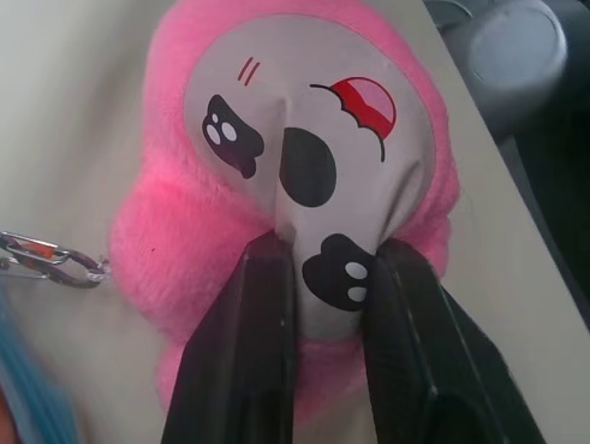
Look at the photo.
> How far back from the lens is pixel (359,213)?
roughly 3 inches
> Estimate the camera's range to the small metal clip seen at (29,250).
roughly 5 inches
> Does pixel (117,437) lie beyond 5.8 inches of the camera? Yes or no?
no
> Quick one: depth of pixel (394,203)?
roughly 3 inches
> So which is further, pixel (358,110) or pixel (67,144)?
pixel (67,144)
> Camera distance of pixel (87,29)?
roughly 6 inches
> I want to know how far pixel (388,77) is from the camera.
roughly 4 inches
